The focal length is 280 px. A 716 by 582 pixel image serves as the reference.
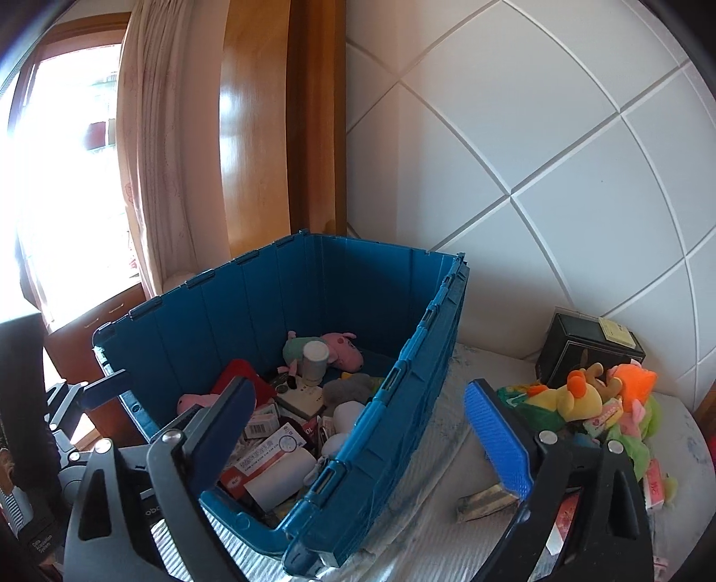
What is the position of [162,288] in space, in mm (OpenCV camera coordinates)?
(-938, -71, 1082)

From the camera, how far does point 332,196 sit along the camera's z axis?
681 millimetres

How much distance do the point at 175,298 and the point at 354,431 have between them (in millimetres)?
381

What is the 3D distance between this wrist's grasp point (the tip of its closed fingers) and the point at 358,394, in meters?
0.36

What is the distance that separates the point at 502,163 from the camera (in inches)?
21.17

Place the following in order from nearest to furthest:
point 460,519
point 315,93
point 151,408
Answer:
point 460,519, point 151,408, point 315,93

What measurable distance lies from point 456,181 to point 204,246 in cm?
126.2

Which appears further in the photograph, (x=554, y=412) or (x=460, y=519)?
(x=554, y=412)

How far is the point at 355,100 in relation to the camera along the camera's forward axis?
627 mm

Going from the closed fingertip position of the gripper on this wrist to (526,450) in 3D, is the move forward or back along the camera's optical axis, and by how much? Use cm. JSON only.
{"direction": "back", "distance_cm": 5.8}

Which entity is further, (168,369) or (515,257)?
(515,257)

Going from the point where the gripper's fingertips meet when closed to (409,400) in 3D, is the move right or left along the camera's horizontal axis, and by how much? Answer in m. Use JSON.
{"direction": "right", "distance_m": 0.045}

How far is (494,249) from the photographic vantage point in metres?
0.64

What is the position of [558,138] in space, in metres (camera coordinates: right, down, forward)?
(0.477, -0.392, 0.433)

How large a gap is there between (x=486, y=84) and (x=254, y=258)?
695 mm

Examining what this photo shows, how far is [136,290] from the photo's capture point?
3.679ft

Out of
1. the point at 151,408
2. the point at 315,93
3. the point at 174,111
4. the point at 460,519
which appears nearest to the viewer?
the point at 460,519

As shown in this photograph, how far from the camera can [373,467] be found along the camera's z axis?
0.17m

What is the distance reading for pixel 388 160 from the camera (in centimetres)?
67.2

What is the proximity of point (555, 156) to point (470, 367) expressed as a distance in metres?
0.59

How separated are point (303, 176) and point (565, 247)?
2.368ft

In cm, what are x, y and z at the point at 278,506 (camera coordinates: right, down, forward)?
(-10.1, 25.8, 27.1)

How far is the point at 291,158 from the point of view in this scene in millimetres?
650

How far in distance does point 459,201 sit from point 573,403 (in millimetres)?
534

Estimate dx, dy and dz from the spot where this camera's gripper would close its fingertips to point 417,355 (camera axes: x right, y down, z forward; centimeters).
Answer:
(6.0, 1.6, 14.2)

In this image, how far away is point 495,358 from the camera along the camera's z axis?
0.71 m

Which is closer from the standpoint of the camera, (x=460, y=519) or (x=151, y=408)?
(x=460, y=519)
